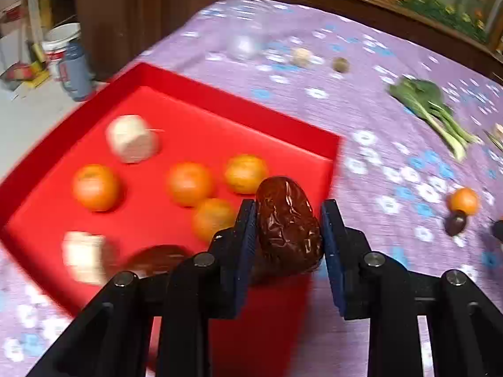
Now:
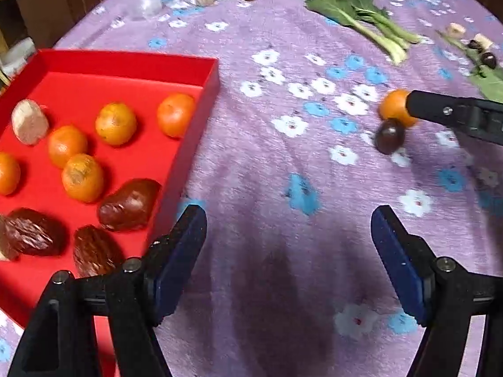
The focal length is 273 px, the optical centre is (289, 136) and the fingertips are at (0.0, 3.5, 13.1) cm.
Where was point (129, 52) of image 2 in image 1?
[250, 102]
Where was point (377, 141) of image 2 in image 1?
[447, 226]
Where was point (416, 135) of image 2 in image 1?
[471, 224]
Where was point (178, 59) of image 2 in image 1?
[307, 127]
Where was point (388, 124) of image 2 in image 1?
[457, 214]
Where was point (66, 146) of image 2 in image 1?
[194, 184]
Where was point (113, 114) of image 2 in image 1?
[250, 167]
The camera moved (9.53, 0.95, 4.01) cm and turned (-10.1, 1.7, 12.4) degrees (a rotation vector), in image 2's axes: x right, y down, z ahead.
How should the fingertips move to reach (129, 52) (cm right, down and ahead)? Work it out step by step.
Same point in image 1: (250, 102)
Lens distortion: too large to triangulate
Depth: about 20.7 cm
Right of the camera: about -14.5 cm
Down from the camera: about -7.5 cm
Offset = (right, down, depth) - fingertips = (-14.5, -7.5, 20.7) - (0.0, 3.5, 13.1) = (-14.5, -11.0, 7.6) cm
Between the fingers? no
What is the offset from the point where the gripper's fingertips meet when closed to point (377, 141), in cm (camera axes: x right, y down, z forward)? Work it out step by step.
Same point in image 1: (447, 226)
Lens distortion: too large to triangulate
Depth: about 20.1 cm
Right of the camera: about 6.7 cm
Down from the camera: about 0.4 cm
Offset = (right, down, depth) - fingertips = (6.7, 0.4, 20.1) - (0.0, 3.5, 13.1) = (6.7, -3.1, 7.0) cm
Between the fingers? no
